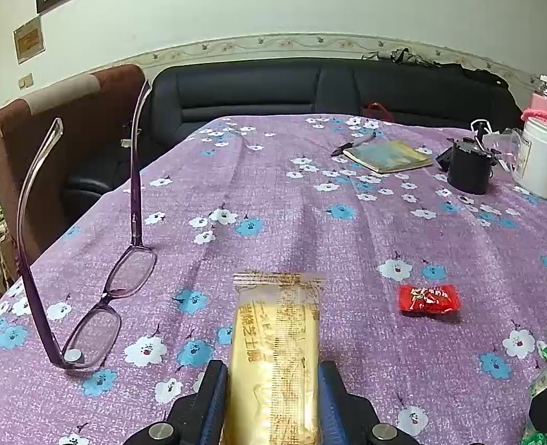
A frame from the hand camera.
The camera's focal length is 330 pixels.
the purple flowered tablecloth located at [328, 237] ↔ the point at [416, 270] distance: 7.8 centimeters
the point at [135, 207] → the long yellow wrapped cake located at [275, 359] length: 18.7 centimeters
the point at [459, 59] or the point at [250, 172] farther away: The point at [459, 59]
